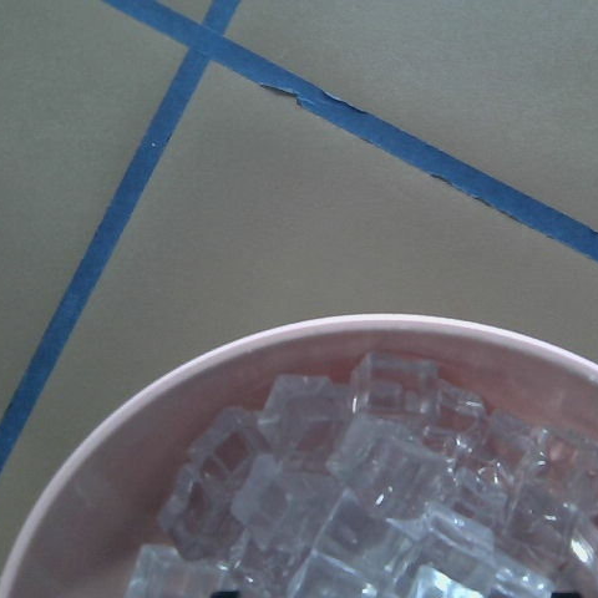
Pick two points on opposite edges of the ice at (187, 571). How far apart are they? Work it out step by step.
True size ~ 3.2 cm
Edges: (133, 571), (228, 571)
Size in the image = 228 - 133 = 95 px
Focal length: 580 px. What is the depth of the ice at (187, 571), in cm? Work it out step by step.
Depth = focal length * true size / size in the image = 580 * 3.2 / 95 = 19.5 cm
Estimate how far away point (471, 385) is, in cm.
17.8
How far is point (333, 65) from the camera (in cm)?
22.7
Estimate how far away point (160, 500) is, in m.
0.189
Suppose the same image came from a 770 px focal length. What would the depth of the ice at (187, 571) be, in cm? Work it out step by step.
Depth = focal length * true size / size in the image = 770 * 3.2 / 95 = 25.9 cm
